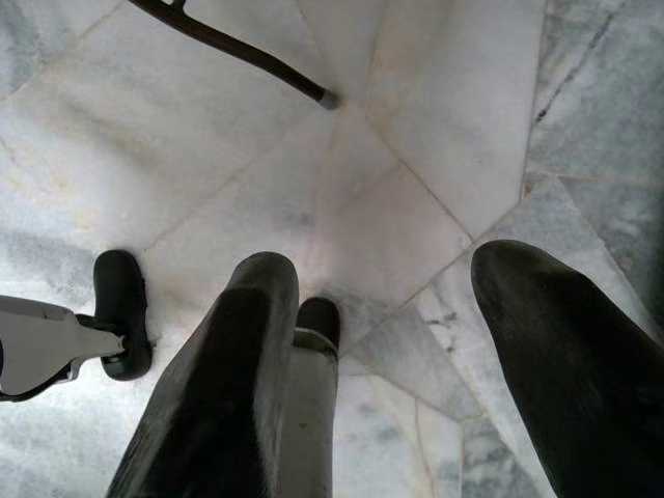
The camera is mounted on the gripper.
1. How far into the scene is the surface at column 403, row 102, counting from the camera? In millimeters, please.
Its depth is about 646mm.
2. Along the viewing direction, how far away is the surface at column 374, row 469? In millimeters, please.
About 641mm.
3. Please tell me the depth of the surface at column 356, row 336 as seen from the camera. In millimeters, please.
It's roughly 642mm from the lens.
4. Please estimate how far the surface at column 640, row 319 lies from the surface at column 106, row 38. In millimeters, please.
Straight line: 944mm.
